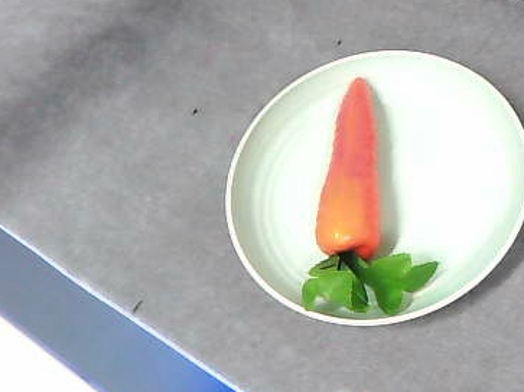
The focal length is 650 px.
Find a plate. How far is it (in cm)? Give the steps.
Position in the image: (453, 147)
Edges: (239, 257), (517, 119)
Size in the image = sqrt((517 - 239)**2 + (257 - 119)**2) = 310 px
True size ~ 19.5 cm
Depth = focal length * true size / size in the image = 650 * 19.5 / 310 = 40.9 cm
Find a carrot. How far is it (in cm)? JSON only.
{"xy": [348, 208], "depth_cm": 39.3}
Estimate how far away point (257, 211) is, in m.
0.434
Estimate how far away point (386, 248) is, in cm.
42.2
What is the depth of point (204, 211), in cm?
46.0
